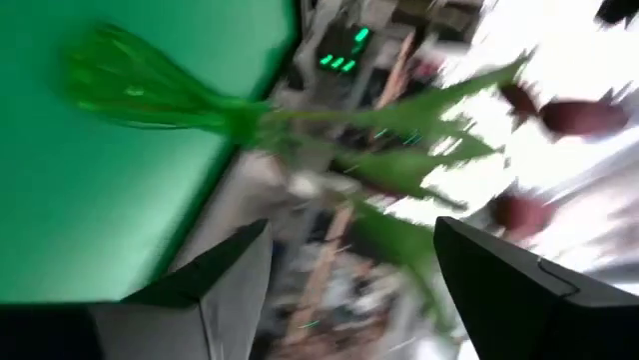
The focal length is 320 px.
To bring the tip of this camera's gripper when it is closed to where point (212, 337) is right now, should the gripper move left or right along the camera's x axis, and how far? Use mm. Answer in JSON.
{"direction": "left", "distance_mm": 31}

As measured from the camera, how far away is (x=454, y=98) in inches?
7.95

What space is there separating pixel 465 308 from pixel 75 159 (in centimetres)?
25.9

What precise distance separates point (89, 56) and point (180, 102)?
64 mm

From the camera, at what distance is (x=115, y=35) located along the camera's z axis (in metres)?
0.203

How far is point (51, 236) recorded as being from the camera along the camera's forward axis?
0.229 metres

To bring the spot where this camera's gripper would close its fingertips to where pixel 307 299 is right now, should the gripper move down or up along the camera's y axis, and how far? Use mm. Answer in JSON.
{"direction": "down", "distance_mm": 1063}

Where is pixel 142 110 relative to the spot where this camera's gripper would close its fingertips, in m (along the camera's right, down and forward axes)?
(-0.122, -0.061, 0.093)

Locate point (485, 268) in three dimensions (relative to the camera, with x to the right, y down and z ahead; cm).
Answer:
(4.0, 2.2, 7.7)

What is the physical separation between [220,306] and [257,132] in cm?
13.8

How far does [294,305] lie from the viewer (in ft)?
9.351

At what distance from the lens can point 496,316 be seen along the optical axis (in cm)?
7.4

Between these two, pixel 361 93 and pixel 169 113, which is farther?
pixel 361 93

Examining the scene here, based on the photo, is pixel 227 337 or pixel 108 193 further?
pixel 108 193

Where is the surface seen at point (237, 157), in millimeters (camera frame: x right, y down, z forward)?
(-109, -27, 434)

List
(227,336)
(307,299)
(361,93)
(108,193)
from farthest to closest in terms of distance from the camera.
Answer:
(361,93)
(307,299)
(108,193)
(227,336)

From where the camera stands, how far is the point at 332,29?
3.378 metres

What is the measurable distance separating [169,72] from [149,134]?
108mm

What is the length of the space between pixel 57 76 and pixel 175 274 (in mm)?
199

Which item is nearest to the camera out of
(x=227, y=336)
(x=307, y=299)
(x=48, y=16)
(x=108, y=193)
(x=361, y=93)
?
(x=227, y=336)

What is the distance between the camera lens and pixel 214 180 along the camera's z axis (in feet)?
1.350

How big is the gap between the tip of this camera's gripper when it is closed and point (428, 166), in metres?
0.133

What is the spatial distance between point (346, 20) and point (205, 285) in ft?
12.396

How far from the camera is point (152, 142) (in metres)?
0.294

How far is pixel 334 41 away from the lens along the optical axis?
3.337 m

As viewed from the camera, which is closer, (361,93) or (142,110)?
(142,110)

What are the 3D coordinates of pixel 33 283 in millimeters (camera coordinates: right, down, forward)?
(-205, 76, 229)
